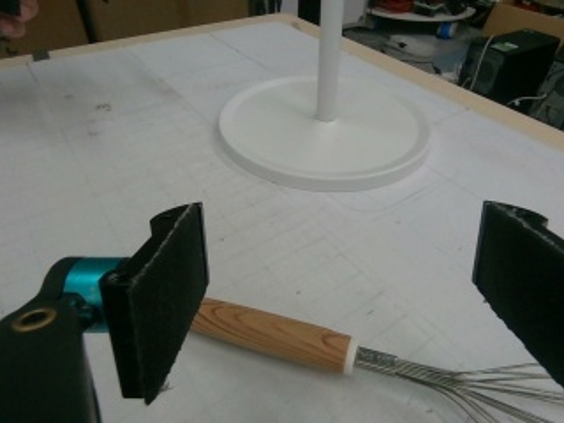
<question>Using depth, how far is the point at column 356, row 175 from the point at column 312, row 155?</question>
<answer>4.4 centimetres</answer>
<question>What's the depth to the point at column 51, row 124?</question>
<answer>39.0 centimetres</answer>
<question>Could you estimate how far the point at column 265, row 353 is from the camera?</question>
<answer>20.1 centimetres</answer>
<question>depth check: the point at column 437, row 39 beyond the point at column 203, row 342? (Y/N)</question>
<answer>Y</answer>
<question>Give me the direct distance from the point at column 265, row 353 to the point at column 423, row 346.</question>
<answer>8.5 centimetres</answer>
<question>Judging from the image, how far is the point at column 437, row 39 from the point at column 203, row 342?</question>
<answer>276.4 centimetres</answer>
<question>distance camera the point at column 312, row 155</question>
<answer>32.3 centimetres</answer>
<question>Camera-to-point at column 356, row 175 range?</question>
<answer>30.0 centimetres</answer>
